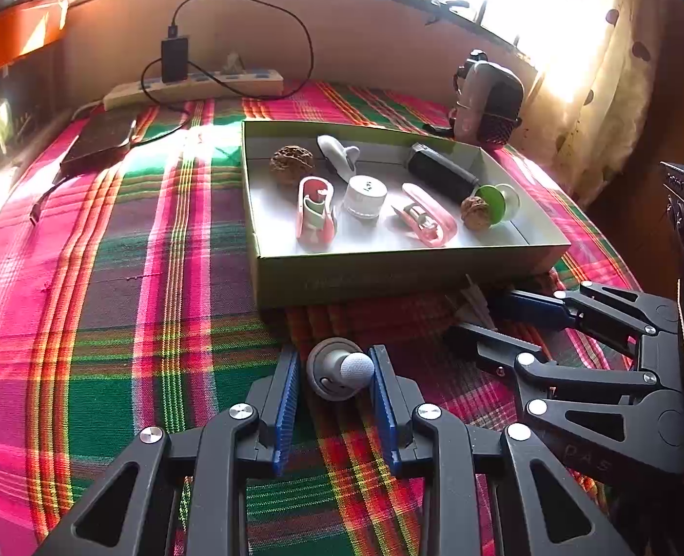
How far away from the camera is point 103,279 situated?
0.127m

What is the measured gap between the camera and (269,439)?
2.80 inches

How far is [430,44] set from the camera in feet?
1.456

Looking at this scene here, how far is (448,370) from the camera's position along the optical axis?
141 mm

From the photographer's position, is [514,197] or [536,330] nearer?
[536,330]

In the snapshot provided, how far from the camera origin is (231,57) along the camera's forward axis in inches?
12.82

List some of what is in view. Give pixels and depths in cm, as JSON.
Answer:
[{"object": "plaid table", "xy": [137, 287], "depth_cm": 13.0}, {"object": "grey earbud", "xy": [339, 369], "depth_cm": 10.2}]

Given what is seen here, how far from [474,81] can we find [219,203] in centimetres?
34.7

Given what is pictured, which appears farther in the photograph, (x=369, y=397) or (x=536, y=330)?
(x=536, y=330)

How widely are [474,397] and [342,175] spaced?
16.6 cm

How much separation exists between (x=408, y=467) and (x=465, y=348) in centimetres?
8.9

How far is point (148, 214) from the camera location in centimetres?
16.5

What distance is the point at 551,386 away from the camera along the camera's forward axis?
0.093m

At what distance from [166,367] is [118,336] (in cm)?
3.1

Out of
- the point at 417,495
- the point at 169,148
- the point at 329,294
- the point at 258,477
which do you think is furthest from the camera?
the point at 169,148

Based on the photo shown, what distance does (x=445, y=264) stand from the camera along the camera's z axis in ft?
0.501

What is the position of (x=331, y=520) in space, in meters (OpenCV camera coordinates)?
(-0.003, 0.091, 0.086)

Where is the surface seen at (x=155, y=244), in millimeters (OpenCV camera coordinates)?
(-108, -19, 149)
